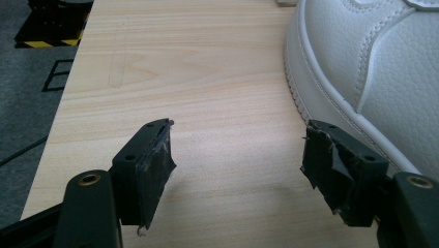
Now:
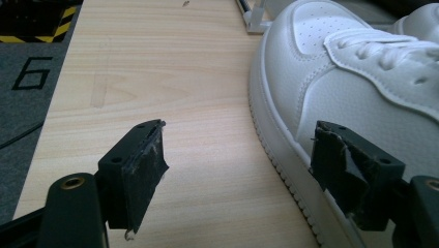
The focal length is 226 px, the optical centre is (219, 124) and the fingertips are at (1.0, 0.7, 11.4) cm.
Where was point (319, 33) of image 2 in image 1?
out of view
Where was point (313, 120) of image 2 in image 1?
[382, 82]
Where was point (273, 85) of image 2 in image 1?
[321, 48]
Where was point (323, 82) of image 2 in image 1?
[397, 32]
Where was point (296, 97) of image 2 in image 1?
[357, 57]
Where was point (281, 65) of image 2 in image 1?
[330, 23]
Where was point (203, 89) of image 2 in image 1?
[231, 65]
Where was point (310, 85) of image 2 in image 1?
[376, 39]
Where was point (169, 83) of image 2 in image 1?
[193, 59]
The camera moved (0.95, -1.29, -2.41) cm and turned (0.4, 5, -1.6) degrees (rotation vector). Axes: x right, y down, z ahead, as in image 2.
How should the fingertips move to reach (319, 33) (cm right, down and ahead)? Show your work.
Same point in image 1: out of view, so can't triangulate
Estimated depth ≈ 14.7 cm
Right of the camera = (x − centre x) × depth / focal length = (319 − 219) × 14.7 / 226 = 6.5 cm
Down from the camera = (y − centre y) × depth / focal length = (33 − 124) × 14.7 / 226 = -5.9 cm
Offset = (right, down, depth) − fingertips = (6.5, -5.9, 14.7) − (1.0, 0.7, 11.4) = (5.5, -6.6, 3.3) cm
Is that point where the fingertips would close? no
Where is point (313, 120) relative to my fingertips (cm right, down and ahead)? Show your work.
Same point in image 1: (382, 82)
Lens distortion: small
Without the rotation = (382, 82) rotated by (-0.4, -5, 1.6) degrees = (355, 90)
Disparity in x = 355 − 313 = 42 px
Pixels from centre = 355 − 219 = 136 px
Depth = (focal length × move right − pixels from centre × move ahead) / disparity = (226 × 0.95 − 136 × (-2.41)) / 42 = (214.7 − (-327.76)) / 42 = 542.46 / 42 = 12.9 cm
Right of the camera = (x − centre x) × depth / focal length = (313 − 219) × 12.9 / 226 = 5.4 cm
Down from the camera = (y − centre y) × depth / focal length = (120 − 124) × 12.9 / 226 = -0.2 cm
Offset = (right, down, depth) − fingertips = (5.4, -0.2, 12.9) − (1.0, 0.7, 11.4) = (4.4, -0.9, 1.5) cm
Is that point where the fingertips would close? no
